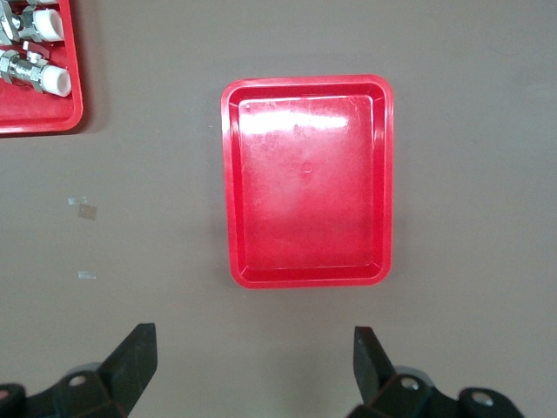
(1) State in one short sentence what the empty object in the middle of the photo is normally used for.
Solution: It is normally used for holding or carrying small items.
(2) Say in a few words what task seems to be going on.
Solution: Moving metal fittings between trays
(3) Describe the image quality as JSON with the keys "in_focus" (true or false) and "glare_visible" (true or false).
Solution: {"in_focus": true, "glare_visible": true}
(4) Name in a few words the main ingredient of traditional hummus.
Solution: Chickpeas
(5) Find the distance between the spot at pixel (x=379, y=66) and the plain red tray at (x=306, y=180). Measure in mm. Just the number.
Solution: 214
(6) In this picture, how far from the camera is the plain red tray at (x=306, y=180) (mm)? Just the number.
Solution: 560
